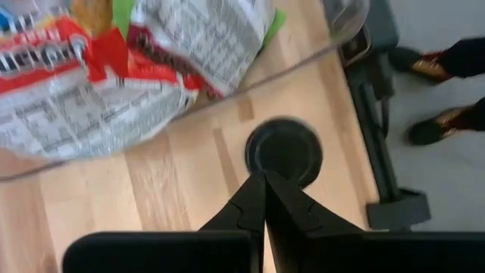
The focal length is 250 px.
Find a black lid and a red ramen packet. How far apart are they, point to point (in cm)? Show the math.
Black lid: pixel (283, 148), depth ≈ 13.8 cm
Red ramen packet: pixel (92, 98), depth ≈ 13.3 cm
Gap across the image ≈ 10.9 cm
Depth gap = 13.8 - 13.3 = 0.5 cm
Straight-line distance = sqrt(gap across the image^2 + depth gap^2) = sqrt(10.9^2 + 0.5^2) = 10.9 cm
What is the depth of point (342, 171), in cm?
24.2
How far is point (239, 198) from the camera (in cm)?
7.7
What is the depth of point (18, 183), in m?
0.238
